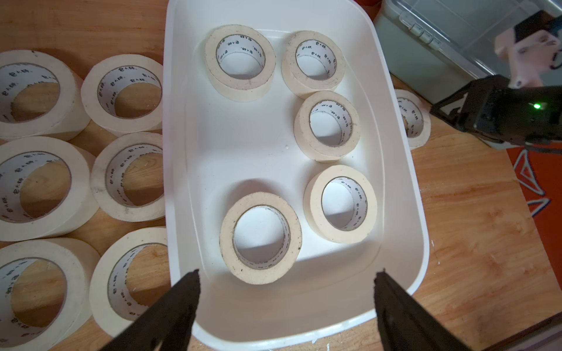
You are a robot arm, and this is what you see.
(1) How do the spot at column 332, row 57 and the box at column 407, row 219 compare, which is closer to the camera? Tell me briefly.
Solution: the box at column 407, row 219
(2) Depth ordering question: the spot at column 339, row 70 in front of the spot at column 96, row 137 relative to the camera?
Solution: Nope
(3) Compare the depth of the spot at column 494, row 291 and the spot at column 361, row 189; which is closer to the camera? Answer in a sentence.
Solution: The spot at column 361, row 189 is closer to the camera.
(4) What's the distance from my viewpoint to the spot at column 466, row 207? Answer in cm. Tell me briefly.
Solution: Depth: 41.1 cm.
